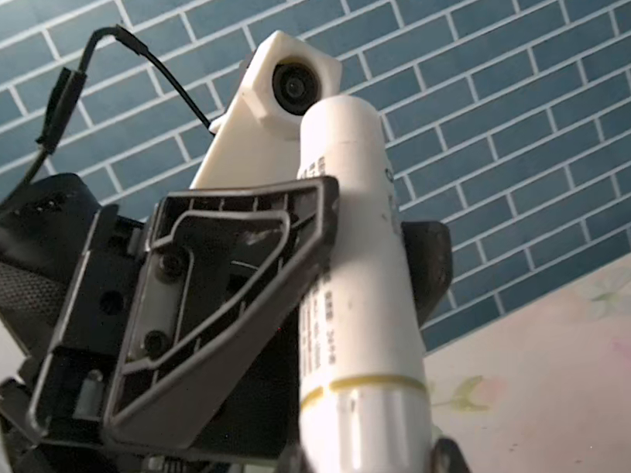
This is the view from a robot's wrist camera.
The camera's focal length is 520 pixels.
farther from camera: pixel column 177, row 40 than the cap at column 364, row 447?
Yes.

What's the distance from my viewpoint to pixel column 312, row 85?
About 0.198 metres.

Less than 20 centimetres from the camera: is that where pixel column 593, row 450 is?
No.

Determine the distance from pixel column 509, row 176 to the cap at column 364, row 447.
About 0.676 metres.

